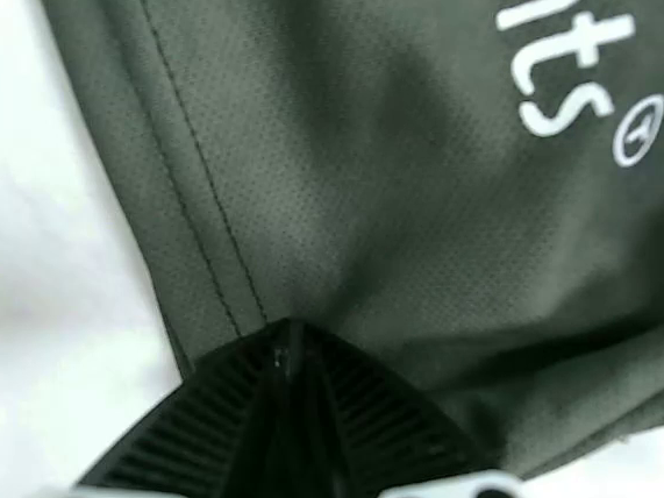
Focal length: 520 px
Looking at this photo, is the dark shirt at (365, 156) or point (112, 463) farther from where the picture was taken? Format: JSON Answer: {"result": "dark shirt at (365, 156)"}
Work out whether point (99, 331) or point (58, 21) is the more distant one. Format: JSON Answer: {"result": "point (99, 331)"}
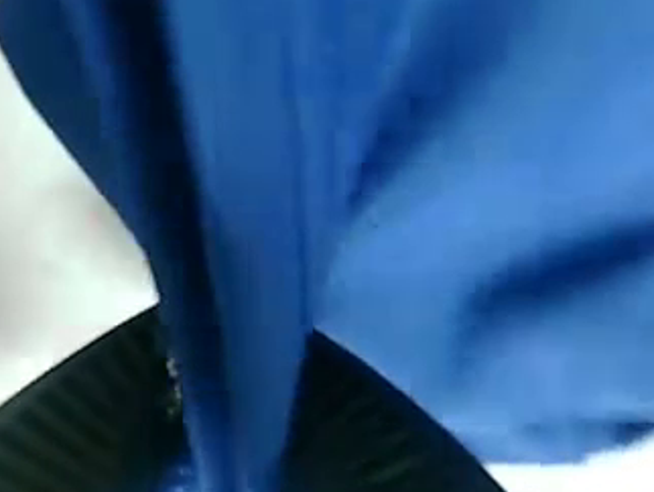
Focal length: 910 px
Looking at this photo, is point (498, 21) or point (145, 403) farther from where the picture was taken? Format: JSON Answer: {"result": "point (498, 21)"}
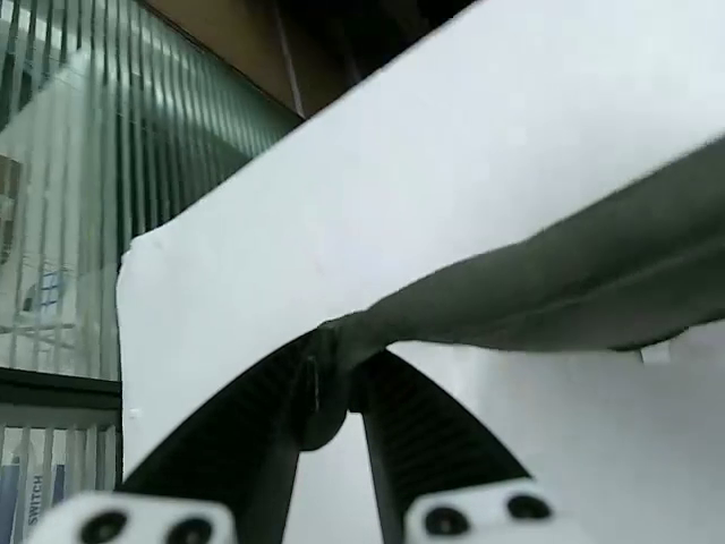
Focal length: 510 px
Looking at this photo, is point (74, 82) or point (690, 341) farther from where the picture was taken? Format: JSON Answer: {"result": "point (74, 82)"}
